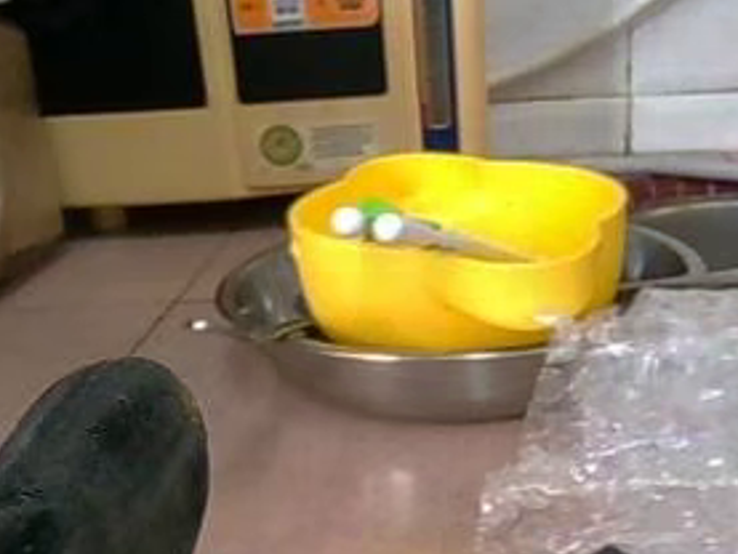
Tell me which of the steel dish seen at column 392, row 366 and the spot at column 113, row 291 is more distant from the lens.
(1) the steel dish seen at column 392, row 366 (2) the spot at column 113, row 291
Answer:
2
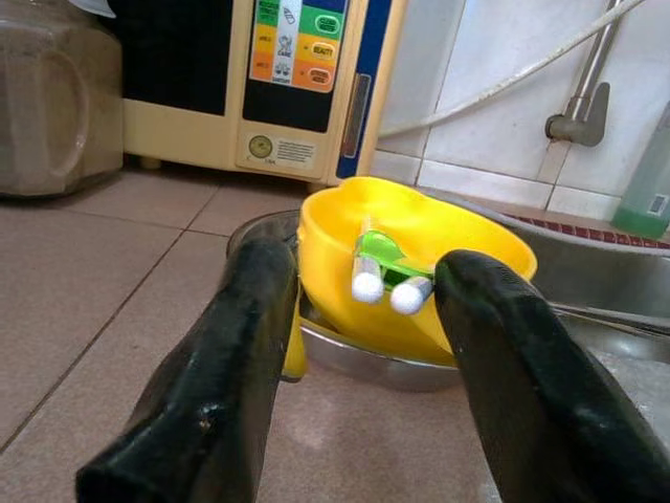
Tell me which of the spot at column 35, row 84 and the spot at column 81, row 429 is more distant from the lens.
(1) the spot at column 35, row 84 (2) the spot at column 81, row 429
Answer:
1
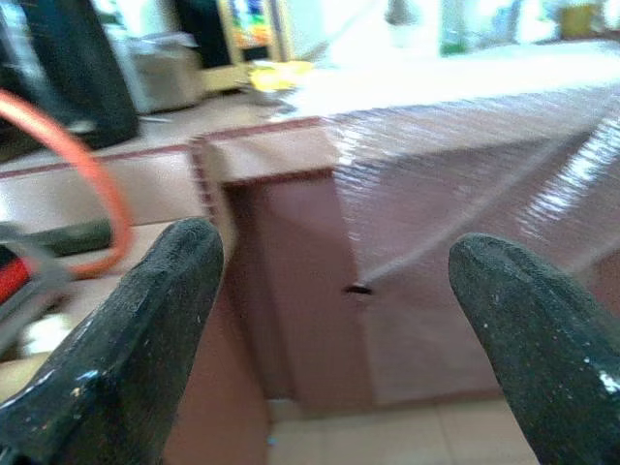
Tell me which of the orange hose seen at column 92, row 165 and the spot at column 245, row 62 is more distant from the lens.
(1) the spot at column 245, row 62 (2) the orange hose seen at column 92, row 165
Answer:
1
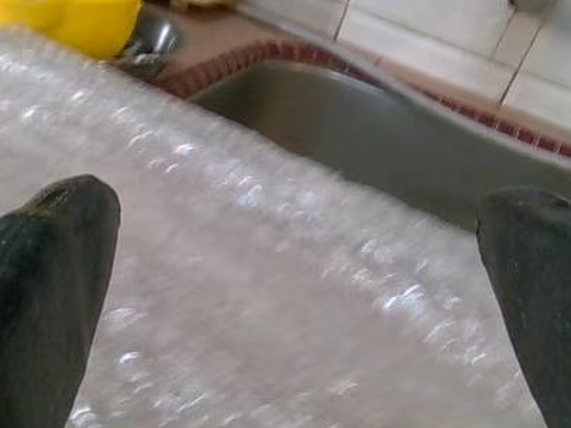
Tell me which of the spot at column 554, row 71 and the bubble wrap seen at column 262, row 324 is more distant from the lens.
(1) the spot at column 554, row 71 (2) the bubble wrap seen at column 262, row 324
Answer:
1
